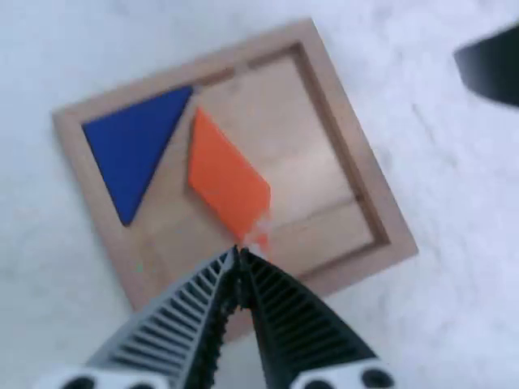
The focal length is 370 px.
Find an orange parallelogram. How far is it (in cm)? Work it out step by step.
Position in the image: (229, 181)
Edges: (203, 201), (249, 163)
Span in the image = sqrt((249 - 203)^2 + (201 - 163)^2) = 60 px
Real span ≈ 2.4 cm
Distance = focal length * real span / span in the image = 370 * 2.4 / 60 = 14.8 cm
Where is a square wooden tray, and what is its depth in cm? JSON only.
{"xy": [366, 173], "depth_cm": 15.0}
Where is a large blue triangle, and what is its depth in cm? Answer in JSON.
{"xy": [134, 146], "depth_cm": 14.0}
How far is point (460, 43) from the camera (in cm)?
15.5
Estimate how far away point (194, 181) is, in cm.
14.8
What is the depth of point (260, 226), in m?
0.149
